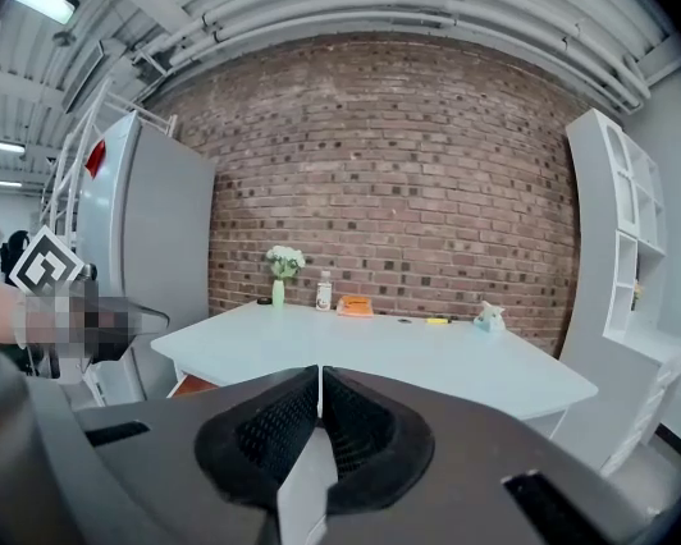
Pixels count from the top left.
So which is further, the drawer seen at 188,388 or pixel 295,219? pixel 295,219
So which is further, pixel 178,358 or pixel 426,284? pixel 426,284
So which is further, pixel 259,358 or pixel 256,276? pixel 256,276
So which is further, pixel 278,353 or pixel 483,255? pixel 483,255
Please compute the straight-line distance between the drawer seen at 188,388 and pixel 483,255. 126.5 cm
